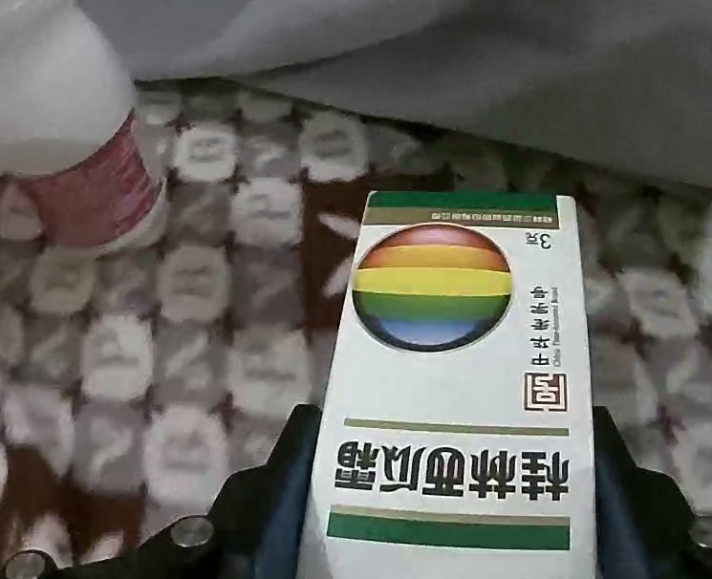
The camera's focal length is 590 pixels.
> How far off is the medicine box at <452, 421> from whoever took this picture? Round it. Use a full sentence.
Along the camera's viewing axis, the medicine box at <452, 421> is 0.10m out.
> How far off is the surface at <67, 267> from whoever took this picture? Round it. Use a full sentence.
Along the camera's viewing axis, the surface at <67, 267> is 0.18m out.
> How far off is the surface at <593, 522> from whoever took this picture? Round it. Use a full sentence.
Along the camera's viewing axis, the surface at <593, 522> is 0.09m out.
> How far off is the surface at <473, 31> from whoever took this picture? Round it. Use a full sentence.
Along the camera's viewing axis, the surface at <473, 31> is 0.16m out.
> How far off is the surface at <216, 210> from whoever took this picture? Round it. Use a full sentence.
Along the camera's viewing axis, the surface at <216, 210> is 0.19m out.
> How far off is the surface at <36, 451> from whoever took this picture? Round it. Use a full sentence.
Along the camera's viewing axis, the surface at <36, 451> is 0.14m out.
